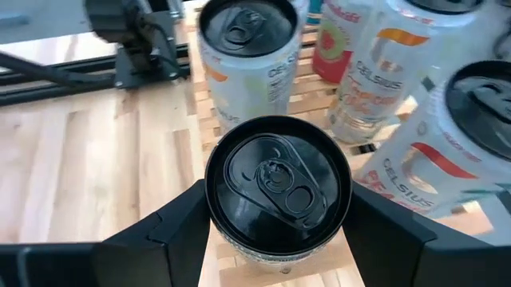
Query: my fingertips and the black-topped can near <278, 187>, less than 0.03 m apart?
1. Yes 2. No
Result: 1
